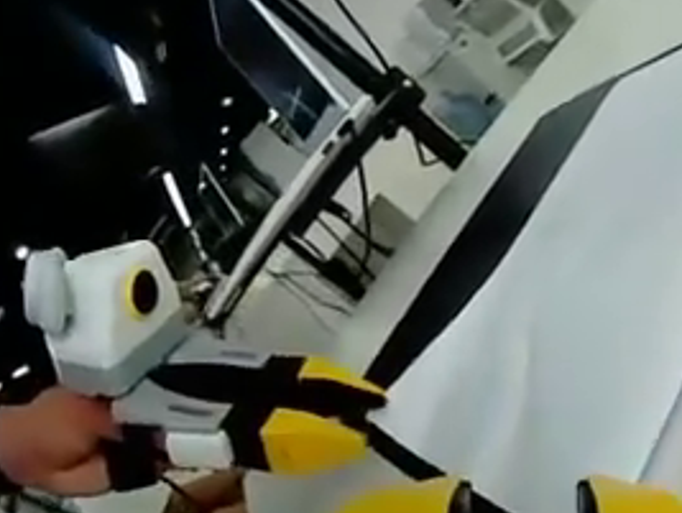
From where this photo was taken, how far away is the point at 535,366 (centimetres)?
20.2 centimetres.
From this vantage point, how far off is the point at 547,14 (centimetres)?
276.2 centimetres.
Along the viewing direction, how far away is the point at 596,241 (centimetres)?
22.4 centimetres.
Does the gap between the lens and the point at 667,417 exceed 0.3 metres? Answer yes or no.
No.
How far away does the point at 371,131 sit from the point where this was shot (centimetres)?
59.5 centimetres.
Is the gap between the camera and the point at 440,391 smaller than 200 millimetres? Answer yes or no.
No.
